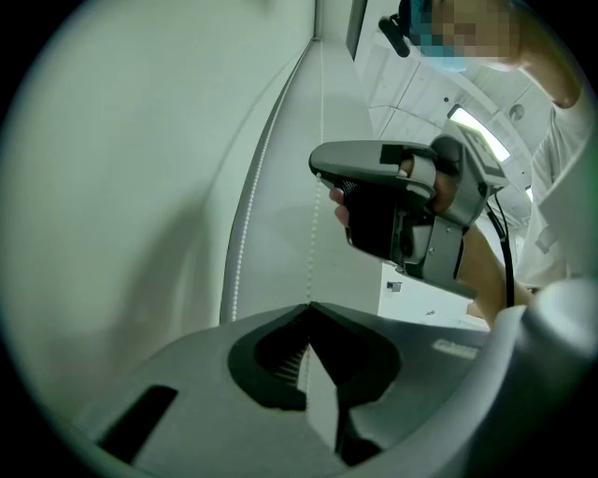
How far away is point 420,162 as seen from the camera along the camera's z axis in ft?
0.26

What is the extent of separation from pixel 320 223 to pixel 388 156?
11.9 centimetres

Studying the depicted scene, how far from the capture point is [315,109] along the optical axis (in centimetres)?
23.4

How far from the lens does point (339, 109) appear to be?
0.23 m

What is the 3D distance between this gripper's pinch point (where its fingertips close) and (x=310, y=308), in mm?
11

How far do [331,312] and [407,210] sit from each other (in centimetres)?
10.1

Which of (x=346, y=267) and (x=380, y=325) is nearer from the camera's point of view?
(x=380, y=325)

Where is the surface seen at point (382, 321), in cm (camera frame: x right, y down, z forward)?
(4.5, 4.6, 6.5)

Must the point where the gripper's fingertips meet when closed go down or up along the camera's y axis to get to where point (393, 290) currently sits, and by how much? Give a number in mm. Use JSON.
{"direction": "down", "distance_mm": 591}

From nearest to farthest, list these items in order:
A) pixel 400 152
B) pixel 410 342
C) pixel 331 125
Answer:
pixel 410 342 < pixel 400 152 < pixel 331 125

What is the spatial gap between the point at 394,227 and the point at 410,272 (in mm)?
43

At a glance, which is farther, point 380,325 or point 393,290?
point 393,290

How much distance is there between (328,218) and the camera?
192 mm

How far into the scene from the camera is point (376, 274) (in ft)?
0.58

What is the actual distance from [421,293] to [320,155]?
2.20m

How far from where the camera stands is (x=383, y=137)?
1325 mm

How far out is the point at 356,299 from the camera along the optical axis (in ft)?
0.57

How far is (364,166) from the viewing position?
3.68 inches

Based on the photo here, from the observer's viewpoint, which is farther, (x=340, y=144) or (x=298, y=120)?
(x=298, y=120)

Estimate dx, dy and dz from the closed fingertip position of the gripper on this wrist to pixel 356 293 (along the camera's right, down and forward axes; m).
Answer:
(0.066, 0.021, 0.065)

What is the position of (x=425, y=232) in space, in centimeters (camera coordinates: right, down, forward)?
(9.6, -0.4, 8.8)

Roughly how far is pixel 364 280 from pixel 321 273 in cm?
6.0

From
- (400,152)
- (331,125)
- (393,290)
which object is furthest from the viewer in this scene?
(393,290)

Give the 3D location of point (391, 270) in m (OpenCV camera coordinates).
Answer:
(1.141, 0.404, 1.575)

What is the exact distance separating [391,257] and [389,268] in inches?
71.85

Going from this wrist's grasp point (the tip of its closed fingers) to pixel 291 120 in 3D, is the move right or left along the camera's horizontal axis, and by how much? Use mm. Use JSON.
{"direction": "left", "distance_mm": 28}

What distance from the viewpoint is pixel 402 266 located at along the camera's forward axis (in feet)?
0.37
